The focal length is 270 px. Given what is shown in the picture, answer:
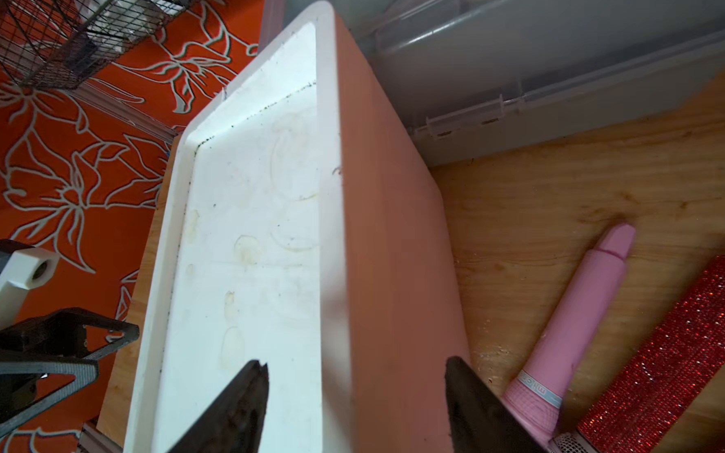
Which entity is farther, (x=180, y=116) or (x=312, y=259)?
(x=180, y=116)

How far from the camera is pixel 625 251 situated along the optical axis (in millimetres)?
266

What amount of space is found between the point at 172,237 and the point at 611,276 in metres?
0.393

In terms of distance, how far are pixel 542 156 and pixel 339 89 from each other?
30.9cm

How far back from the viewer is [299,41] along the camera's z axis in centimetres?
16.7

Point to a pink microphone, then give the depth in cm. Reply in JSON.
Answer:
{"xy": [580, 316], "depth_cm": 26.3}

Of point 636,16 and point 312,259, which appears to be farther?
point 636,16

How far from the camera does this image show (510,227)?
0.335 metres

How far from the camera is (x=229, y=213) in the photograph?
0.203 metres

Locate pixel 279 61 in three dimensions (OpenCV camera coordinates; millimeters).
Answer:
(-55, -103, 179)

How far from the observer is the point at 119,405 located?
610mm

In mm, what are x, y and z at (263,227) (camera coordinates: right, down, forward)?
(-66, 0, 181)

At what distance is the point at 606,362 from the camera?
271 millimetres

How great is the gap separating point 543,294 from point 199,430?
336 millimetres

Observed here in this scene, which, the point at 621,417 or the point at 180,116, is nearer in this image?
the point at 621,417

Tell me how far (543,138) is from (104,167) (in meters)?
0.943

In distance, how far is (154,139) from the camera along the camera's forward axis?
776 mm

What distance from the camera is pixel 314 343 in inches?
5.60
